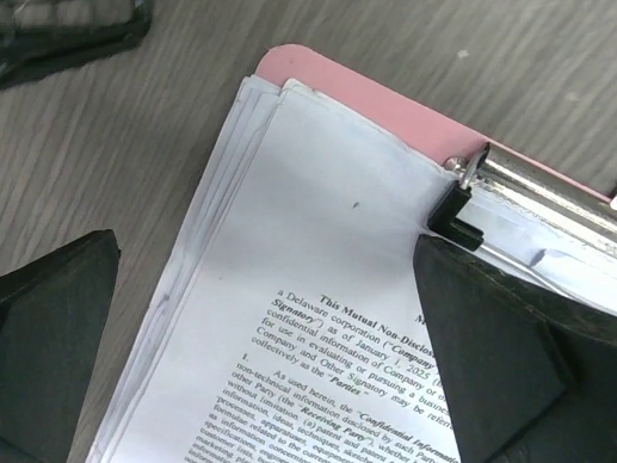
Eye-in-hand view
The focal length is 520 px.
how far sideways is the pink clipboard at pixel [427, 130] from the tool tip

Right by 4.6 cm.

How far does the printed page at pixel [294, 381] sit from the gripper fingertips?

About 6.2 cm.

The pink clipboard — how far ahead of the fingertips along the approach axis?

About 2.0 cm.

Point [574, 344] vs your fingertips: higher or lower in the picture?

Lower.

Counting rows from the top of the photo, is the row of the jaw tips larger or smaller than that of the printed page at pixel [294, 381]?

Smaller.

